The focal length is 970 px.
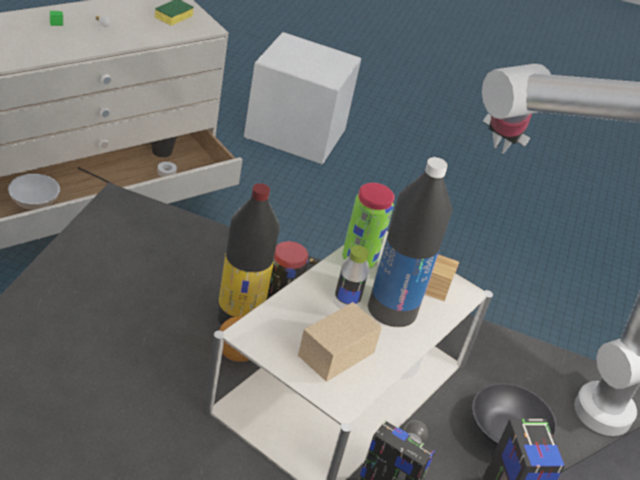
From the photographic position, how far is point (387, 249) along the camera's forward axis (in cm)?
156.5

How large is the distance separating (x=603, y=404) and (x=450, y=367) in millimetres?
287

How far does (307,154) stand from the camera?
3.421 meters

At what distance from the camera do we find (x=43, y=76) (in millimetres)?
2591

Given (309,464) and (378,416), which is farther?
(378,416)

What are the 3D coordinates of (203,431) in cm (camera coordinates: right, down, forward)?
(-19.7, 32.4, 164.1)

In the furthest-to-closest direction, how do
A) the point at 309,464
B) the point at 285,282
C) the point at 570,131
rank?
1. the point at 570,131
2. the point at 285,282
3. the point at 309,464

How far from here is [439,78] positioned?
13.307ft

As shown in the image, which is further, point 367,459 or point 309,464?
point 309,464

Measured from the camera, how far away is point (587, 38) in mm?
4607

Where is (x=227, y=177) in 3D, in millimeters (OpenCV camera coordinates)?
(-287, -194, 3006)

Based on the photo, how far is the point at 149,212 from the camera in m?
2.057

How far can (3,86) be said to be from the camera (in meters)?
2.538

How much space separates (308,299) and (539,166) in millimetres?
2219

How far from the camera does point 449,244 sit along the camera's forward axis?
3204 mm

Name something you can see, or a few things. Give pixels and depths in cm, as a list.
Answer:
- bottle (248, 256): 171.1 cm
- bowl (507, 406): 179.4 cm

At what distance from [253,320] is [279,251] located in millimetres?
269

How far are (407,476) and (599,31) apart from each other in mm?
3696
